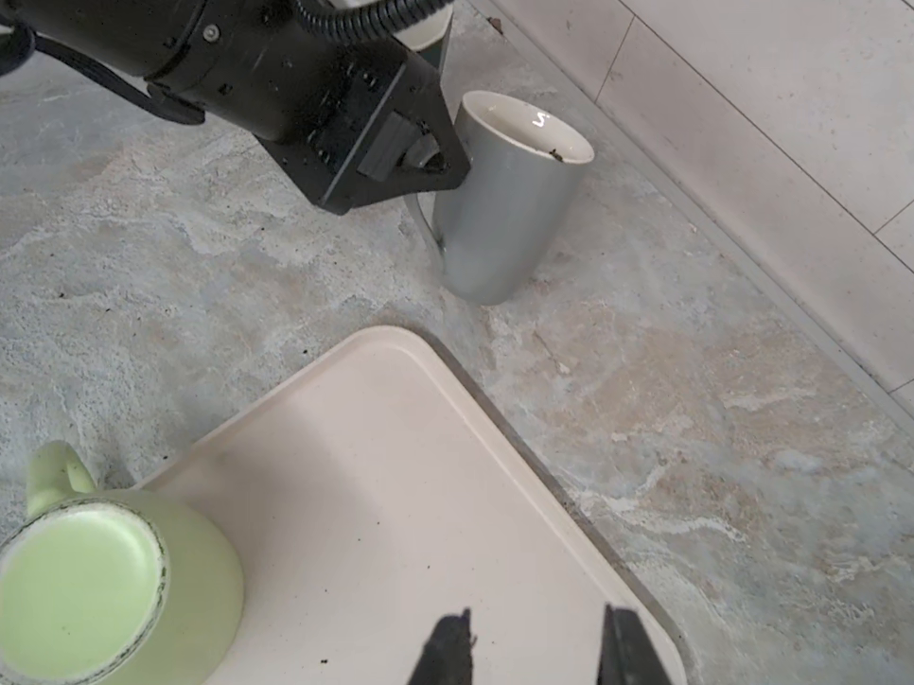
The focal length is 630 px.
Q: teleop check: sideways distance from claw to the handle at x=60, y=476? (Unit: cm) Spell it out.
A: eighteen centimetres to the left
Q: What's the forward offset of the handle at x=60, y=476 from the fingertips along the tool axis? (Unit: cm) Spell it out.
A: thirteen centimetres
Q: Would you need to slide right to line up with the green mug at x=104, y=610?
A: nope
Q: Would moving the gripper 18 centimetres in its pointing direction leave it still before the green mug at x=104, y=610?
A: nope
